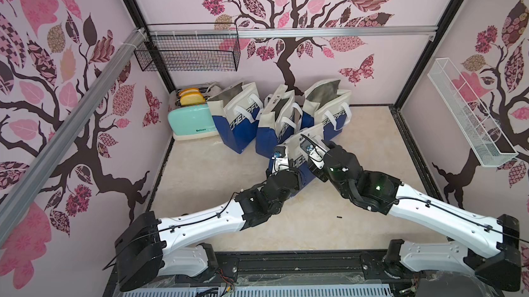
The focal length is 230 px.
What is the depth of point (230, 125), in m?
0.911
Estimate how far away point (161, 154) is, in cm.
108.1
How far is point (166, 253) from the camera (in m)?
0.429
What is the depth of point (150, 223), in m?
0.432
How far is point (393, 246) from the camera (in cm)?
67.9
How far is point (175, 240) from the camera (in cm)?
43.0
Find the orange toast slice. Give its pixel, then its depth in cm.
(185, 90), 102.6 cm
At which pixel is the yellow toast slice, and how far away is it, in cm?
(189, 98), 99.7 cm
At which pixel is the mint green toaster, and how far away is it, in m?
(185, 121), 0.997 m
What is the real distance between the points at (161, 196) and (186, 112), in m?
0.355
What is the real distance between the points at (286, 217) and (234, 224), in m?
0.396
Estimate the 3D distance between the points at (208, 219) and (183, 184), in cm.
53.4
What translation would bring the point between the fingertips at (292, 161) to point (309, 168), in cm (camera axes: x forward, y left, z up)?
-12.5, -4.2, 0.0
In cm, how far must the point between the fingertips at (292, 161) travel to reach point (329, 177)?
19.9
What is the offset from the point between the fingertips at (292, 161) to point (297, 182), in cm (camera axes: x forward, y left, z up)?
-19.8, -0.1, -2.1
